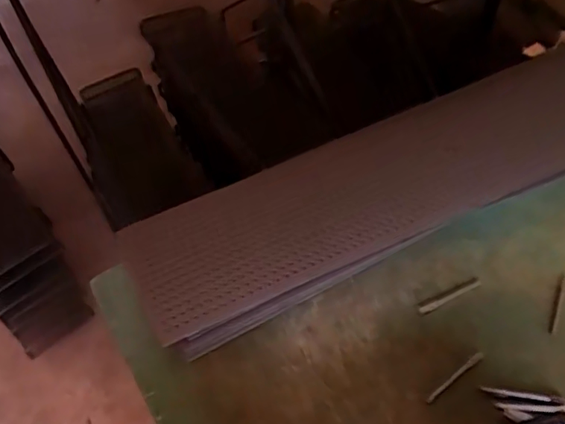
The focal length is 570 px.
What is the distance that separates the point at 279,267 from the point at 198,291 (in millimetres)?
76

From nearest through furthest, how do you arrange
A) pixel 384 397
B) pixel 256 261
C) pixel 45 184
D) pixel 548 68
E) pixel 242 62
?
pixel 384 397 < pixel 256 261 < pixel 548 68 < pixel 242 62 < pixel 45 184

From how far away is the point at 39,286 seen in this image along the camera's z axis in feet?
3.32

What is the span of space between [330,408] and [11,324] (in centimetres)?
80.6

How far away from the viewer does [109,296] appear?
21.04 inches

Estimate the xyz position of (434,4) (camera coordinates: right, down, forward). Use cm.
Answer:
(36.5, -49.7, 141.5)

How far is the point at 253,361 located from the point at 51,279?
0.66 m

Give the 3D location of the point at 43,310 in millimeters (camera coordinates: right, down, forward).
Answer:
(-451, 186, 1049)

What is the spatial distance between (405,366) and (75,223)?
114.9 centimetres

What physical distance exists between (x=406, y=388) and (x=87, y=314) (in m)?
0.81

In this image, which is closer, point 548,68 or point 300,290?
point 300,290

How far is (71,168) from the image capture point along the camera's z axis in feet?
5.31

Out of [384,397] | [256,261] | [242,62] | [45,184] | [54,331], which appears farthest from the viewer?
[45,184]

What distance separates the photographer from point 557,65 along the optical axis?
67.4 cm

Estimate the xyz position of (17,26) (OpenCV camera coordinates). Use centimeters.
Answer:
(-37.3, -26.0, 81.0)

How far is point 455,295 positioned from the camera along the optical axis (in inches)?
20.58

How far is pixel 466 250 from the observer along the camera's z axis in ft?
1.79

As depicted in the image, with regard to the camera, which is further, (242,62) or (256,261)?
(242,62)

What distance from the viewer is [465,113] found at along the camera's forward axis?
62.5 centimetres

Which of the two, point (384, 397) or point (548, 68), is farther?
point (548, 68)

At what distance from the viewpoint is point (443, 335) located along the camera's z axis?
0.49m

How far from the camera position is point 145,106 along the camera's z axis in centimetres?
139.4

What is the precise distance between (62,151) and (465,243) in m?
1.39
